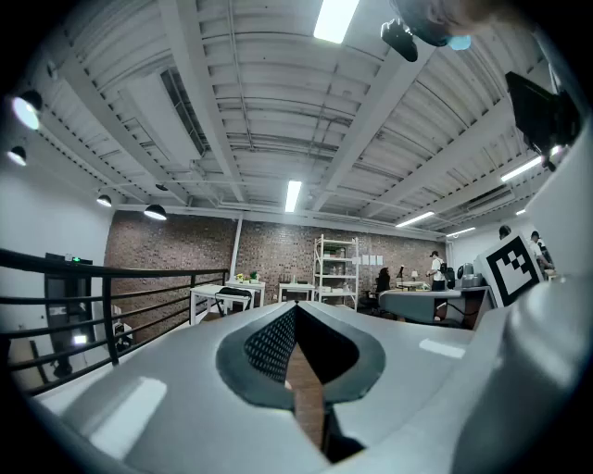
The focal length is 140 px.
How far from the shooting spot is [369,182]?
2726mm

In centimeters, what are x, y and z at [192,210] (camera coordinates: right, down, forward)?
(-310.0, -69.7, 352.1)

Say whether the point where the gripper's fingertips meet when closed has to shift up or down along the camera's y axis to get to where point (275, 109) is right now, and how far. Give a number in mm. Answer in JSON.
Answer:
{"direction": "up", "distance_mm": 1594}

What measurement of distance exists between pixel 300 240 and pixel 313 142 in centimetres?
255.1

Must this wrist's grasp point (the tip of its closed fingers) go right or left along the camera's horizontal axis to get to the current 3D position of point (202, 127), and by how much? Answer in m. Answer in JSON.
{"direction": "left", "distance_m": 1.170}

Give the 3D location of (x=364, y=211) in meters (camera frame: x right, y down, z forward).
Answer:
(1.997, -0.681, 3.918)

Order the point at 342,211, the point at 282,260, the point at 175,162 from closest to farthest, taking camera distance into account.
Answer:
the point at 175,162 < the point at 282,260 < the point at 342,211

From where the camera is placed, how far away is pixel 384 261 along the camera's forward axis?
4.156 metres

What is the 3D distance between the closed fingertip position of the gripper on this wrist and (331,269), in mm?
3593

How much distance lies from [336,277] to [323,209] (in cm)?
205.4

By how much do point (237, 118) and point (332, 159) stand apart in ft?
5.227

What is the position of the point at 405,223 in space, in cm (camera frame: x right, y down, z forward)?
(304.5, -30.3, 338.6)

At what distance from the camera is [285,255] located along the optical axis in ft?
12.248

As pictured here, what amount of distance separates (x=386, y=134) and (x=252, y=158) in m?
2.202

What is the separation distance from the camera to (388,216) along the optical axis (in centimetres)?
432.8

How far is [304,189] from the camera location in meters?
3.159

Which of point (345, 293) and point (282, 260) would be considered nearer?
point (345, 293)

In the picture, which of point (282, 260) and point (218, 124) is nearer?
point (218, 124)

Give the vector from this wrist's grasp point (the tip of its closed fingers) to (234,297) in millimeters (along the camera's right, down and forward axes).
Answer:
(-805, 755, 1491)

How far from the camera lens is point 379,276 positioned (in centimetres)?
294.5

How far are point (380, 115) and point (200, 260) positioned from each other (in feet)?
15.010

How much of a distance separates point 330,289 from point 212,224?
3.575 metres

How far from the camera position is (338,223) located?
13.658 feet

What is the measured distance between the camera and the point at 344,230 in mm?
4161

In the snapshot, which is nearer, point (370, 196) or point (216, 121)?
point (216, 121)

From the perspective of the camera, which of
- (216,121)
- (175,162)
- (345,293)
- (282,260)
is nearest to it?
(216,121)

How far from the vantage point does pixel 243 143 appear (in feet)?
6.304
